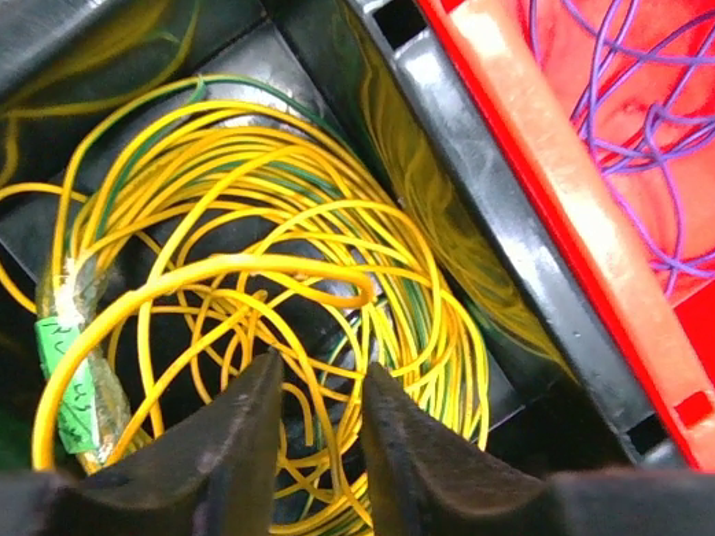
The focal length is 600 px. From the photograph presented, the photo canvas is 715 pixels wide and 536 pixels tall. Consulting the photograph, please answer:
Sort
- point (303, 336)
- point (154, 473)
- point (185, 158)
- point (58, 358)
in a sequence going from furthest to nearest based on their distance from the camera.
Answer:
point (303, 336) → point (185, 158) → point (58, 358) → point (154, 473)

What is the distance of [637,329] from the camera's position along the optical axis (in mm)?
108

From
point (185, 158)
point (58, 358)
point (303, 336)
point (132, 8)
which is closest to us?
point (132, 8)

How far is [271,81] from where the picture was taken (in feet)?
0.54

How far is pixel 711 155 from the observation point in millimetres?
187

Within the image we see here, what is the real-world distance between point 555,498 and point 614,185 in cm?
16.8

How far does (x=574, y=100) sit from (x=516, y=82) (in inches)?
3.51

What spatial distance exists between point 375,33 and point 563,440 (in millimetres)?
122

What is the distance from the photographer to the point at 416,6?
0.310ft

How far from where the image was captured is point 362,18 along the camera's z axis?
9.5 centimetres

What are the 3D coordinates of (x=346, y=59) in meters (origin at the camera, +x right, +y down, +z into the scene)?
(-0.002, -0.041, 0.118)

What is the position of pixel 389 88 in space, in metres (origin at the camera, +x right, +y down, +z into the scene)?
(0.005, -0.030, 0.103)

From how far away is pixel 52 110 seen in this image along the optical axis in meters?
0.11

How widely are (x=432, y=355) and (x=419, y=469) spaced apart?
9.0 centimetres

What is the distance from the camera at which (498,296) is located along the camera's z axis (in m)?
0.13

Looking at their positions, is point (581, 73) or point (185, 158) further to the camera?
point (581, 73)

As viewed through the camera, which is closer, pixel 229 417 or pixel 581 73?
pixel 229 417

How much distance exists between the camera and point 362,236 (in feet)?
0.54

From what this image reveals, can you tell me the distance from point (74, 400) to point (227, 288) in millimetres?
54

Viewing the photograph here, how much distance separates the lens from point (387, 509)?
0.279 ft

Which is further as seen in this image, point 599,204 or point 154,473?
point 599,204

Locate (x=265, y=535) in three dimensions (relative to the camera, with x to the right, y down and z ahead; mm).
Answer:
(-18, 52, 112)

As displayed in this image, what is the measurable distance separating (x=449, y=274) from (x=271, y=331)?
0.05 meters
